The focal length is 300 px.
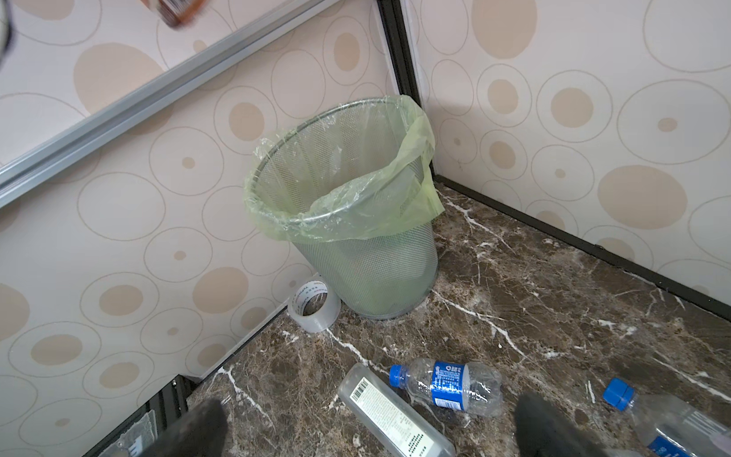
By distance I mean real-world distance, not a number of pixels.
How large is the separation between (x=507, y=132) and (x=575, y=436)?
56.7 cm

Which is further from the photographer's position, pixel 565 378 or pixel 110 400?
pixel 110 400

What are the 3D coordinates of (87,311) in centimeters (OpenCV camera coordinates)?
(-45.2, 12.7, 48.9)

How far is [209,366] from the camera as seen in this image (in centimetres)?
66.7

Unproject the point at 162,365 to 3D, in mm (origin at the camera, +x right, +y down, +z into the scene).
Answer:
(-411, 261, 604)

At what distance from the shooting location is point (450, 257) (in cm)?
59.2

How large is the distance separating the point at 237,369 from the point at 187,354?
0.123m

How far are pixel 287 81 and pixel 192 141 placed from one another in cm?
18.3

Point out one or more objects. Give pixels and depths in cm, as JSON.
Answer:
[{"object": "green-lined bin", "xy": [359, 253], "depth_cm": 41.7}, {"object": "table", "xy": [332, 440], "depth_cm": 45.1}]

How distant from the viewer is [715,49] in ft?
0.971

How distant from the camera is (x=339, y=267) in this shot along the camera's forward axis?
1.455 ft

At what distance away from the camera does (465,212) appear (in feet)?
2.149

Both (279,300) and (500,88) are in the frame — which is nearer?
(500,88)

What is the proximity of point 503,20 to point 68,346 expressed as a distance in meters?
0.832

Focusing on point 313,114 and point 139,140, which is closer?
point 139,140

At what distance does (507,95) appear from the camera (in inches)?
19.99

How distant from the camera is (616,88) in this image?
38.0cm

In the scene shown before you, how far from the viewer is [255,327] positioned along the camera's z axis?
2.286ft
